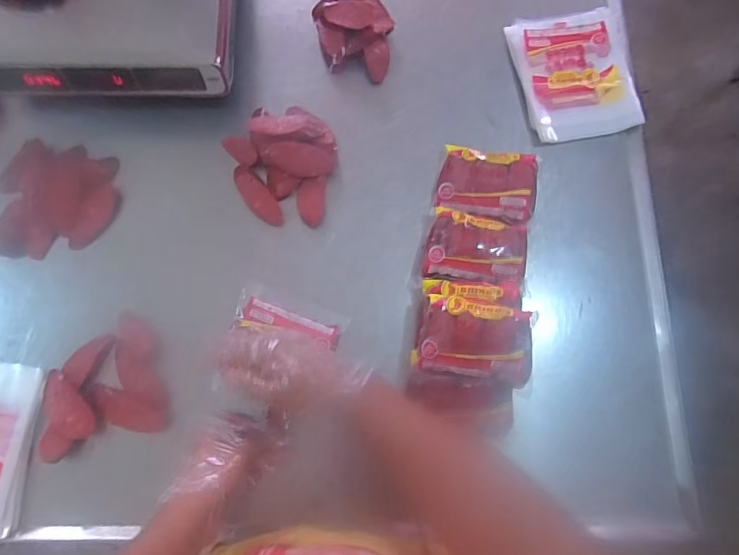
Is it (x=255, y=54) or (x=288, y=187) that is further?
(x=255, y=54)

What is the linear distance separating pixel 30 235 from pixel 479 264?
2.001ft

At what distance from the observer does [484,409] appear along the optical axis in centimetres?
56.9

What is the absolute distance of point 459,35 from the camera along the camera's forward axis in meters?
0.746

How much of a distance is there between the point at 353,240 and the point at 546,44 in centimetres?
42.8

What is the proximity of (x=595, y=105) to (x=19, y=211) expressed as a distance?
0.836 m

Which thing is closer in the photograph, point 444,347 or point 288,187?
point 444,347

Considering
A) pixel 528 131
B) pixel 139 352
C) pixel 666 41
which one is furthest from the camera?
pixel 666 41

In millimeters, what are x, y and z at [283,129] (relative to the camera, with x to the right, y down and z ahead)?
(-121, -208, 666)

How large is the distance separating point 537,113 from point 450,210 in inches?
8.53

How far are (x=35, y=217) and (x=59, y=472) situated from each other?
33.9cm

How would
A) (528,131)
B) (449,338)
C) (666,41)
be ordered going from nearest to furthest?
(449,338), (528,131), (666,41)

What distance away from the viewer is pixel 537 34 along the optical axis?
0.728 m

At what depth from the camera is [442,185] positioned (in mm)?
669

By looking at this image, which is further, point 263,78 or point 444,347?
point 263,78

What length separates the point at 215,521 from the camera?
1.541ft

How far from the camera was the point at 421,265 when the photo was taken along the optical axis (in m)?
0.642

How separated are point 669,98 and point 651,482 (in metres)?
1.656

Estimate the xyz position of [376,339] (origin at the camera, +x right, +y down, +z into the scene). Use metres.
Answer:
(0.010, 0.082, 0.621)

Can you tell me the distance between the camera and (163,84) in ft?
2.160

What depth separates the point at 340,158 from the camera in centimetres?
70.6

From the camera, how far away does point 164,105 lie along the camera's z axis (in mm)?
715

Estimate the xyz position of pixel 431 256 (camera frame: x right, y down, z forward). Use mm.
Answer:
(81, -28, 623)
